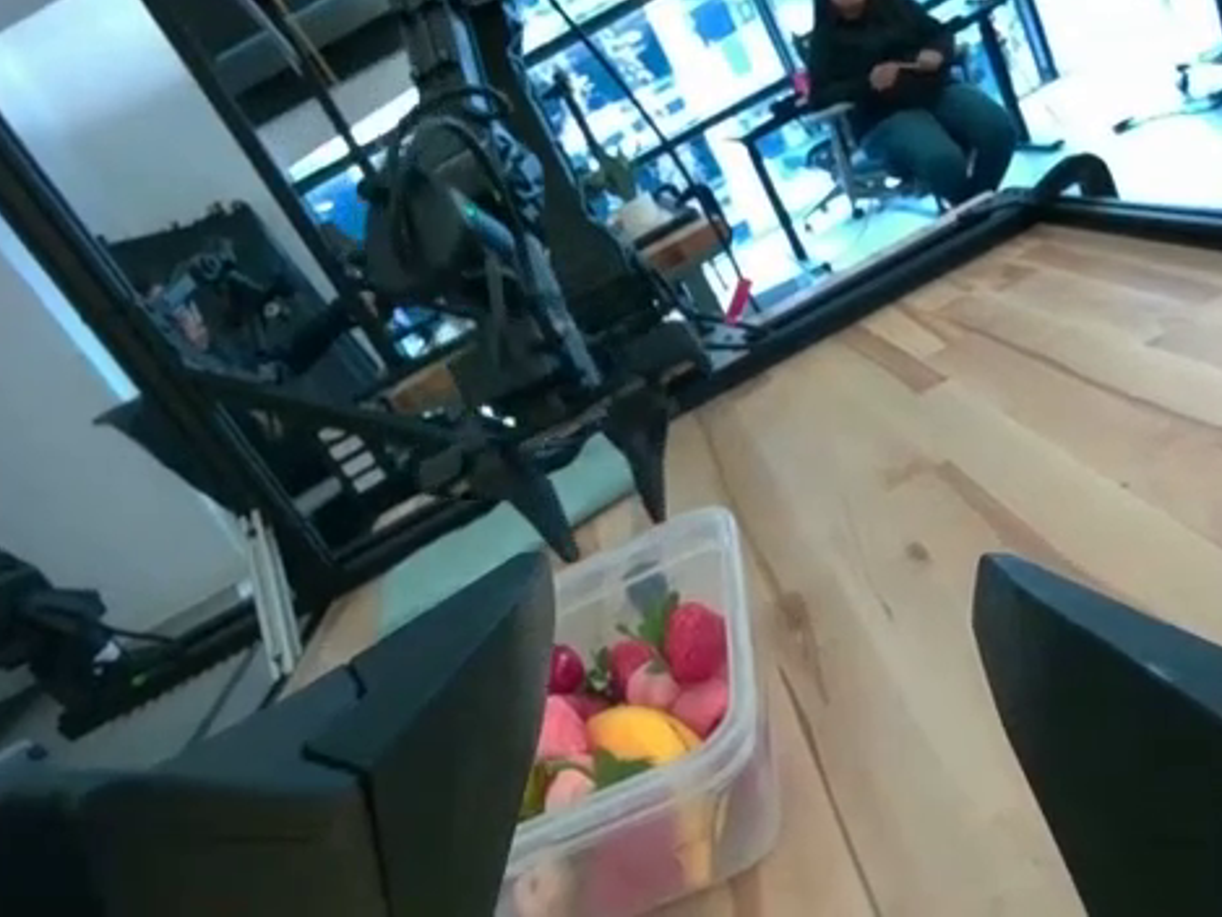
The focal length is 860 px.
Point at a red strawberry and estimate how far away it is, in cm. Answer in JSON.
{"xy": [696, 631], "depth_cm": 36.1}
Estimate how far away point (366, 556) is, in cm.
77.6
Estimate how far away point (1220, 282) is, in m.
0.50
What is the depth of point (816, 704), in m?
0.35
